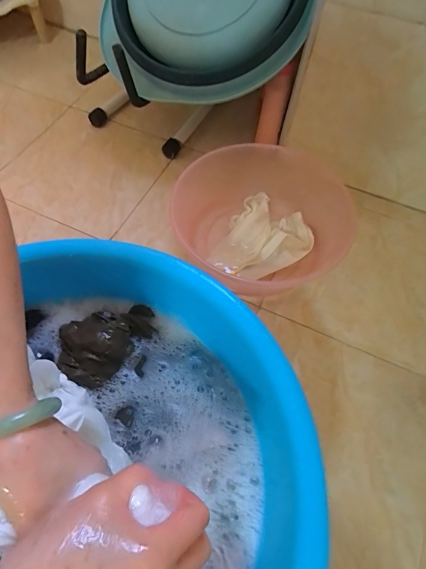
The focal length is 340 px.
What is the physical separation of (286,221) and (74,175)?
1.446 feet

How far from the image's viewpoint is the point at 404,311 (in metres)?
0.58

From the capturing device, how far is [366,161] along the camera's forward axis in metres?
0.68

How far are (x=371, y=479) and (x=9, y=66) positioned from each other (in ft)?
3.83

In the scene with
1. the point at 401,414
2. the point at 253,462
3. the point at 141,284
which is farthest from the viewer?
the point at 401,414

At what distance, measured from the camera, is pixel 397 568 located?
15.80 inches

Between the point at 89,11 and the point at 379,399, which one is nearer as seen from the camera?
the point at 379,399

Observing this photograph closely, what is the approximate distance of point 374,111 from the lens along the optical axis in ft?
2.00

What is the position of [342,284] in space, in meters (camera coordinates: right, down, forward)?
(0.225, 0.000, 0.590)

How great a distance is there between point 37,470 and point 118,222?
487mm

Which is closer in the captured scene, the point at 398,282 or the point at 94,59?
the point at 398,282

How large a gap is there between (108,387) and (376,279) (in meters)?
0.48

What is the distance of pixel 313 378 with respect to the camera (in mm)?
506

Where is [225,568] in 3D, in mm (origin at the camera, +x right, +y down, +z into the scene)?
(11, 273, 318)

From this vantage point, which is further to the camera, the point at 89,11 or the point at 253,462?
the point at 89,11

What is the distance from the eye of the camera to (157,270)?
0.40 meters

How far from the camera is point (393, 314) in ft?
1.89

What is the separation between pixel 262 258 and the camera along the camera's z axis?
1.912ft

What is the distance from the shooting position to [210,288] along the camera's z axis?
15.36 inches

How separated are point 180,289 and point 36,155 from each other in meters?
0.55

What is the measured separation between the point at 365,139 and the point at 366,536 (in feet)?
2.11

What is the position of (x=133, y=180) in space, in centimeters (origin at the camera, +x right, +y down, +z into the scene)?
(-16.7, -21.8, 70.6)

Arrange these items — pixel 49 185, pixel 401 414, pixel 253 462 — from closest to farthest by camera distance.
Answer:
pixel 253 462 → pixel 401 414 → pixel 49 185
